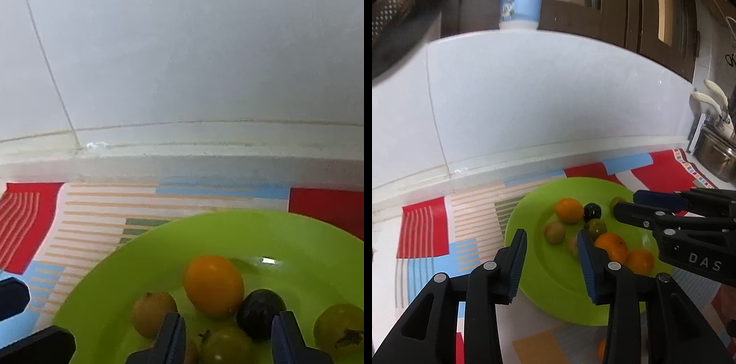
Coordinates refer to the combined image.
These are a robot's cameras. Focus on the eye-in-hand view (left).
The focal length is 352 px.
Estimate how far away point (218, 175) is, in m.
0.264
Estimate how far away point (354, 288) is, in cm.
18.9
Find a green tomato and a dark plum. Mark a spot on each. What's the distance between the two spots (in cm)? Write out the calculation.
Green tomato: pixel (226, 352), depth ≈ 16.0 cm
Dark plum: pixel (259, 313), depth ≈ 17.4 cm
Difference across the image ≈ 2.2 cm
Depth difference = 17.4 − 16.0 = 1.4 cm
Total distance = √(difference across the image² + depth difference²) = √(2.2² + 1.4²) = 2.6 cm
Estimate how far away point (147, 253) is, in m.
0.225
